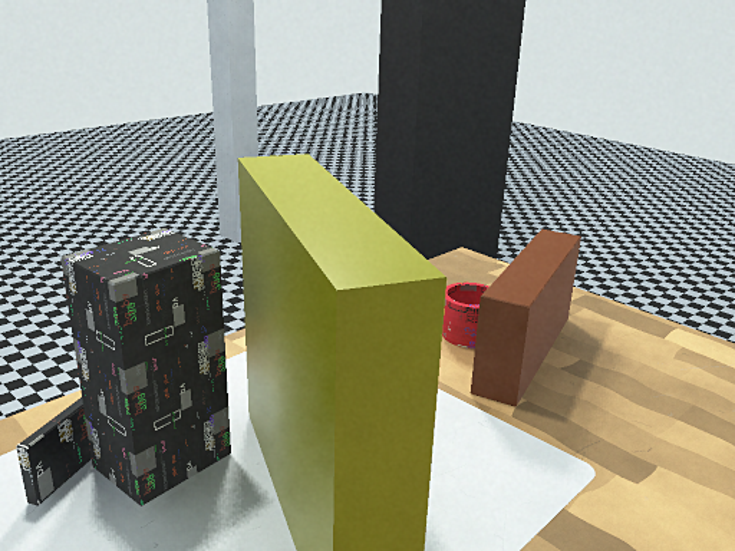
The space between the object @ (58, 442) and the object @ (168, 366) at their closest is 0.5 cm.
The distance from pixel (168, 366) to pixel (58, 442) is 8.1 cm.
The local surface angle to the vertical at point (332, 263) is 90°.
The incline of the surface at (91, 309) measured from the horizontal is 90°.
